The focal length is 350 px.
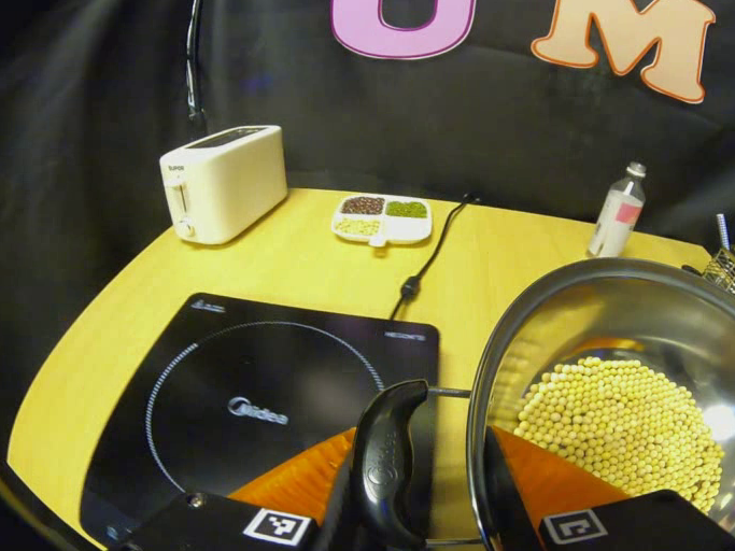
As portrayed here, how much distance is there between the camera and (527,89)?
17.63 inches

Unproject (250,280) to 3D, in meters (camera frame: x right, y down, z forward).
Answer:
(-0.151, 0.006, 0.424)

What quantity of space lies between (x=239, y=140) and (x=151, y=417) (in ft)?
1.436

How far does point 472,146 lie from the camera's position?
556mm

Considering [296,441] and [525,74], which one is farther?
[525,74]

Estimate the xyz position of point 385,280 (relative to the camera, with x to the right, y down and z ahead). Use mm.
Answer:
(21, 7, 410)

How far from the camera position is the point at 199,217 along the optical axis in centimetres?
46.6

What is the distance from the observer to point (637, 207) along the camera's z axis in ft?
1.197

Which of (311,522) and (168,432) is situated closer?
(311,522)

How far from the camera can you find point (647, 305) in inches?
6.57

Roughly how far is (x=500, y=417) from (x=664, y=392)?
0.133 metres

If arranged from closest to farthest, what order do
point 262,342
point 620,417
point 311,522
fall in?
1. point 311,522
2. point 620,417
3. point 262,342

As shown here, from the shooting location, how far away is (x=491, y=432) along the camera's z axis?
0.112m

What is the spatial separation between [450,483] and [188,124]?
840 mm

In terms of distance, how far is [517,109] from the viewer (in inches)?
18.90

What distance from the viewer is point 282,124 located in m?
0.645

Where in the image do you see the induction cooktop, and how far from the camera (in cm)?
[245, 407], 22.5 cm

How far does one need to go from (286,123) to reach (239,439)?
65.6cm
